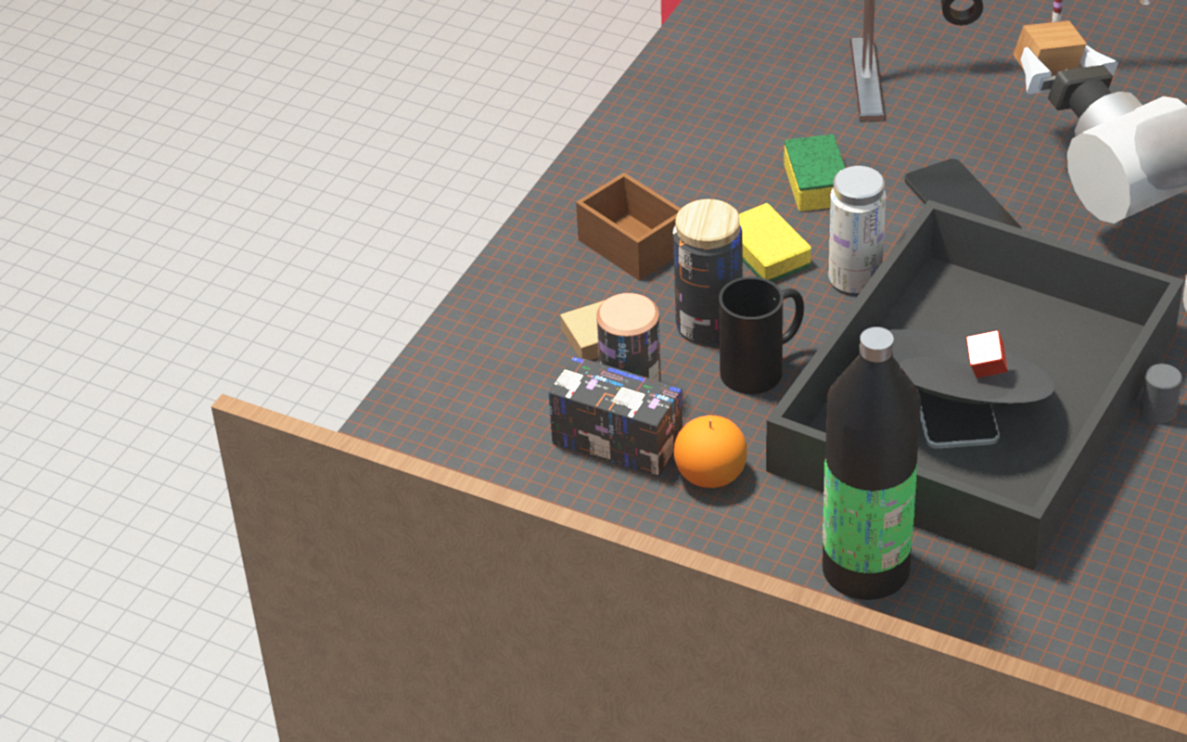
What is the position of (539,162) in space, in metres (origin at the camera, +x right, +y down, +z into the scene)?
(-0.096, -0.367, 4.392)

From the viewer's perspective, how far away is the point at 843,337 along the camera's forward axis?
2.65 meters

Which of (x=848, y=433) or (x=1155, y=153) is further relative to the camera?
(x=1155, y=153)

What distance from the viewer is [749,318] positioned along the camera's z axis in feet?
8.59

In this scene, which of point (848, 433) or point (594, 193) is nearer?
point (848, 433)

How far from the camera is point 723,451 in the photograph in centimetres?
254.5

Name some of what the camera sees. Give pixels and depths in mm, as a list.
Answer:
- block (987, 354): 2617 mm

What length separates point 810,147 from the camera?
2939 mm

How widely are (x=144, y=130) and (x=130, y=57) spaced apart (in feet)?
0.76

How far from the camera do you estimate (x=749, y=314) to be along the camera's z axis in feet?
8.85

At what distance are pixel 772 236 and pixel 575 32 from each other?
1915 millimetres

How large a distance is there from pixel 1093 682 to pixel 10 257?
244.2 centimetres

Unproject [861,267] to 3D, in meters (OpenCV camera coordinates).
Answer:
(0.299, -0.115, 2.770)

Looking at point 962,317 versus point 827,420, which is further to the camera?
point 962,317

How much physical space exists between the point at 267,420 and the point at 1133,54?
1289 millimetres

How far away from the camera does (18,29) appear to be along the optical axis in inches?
187.40

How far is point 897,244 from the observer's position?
2.75 m

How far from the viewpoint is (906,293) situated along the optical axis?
279.5cm
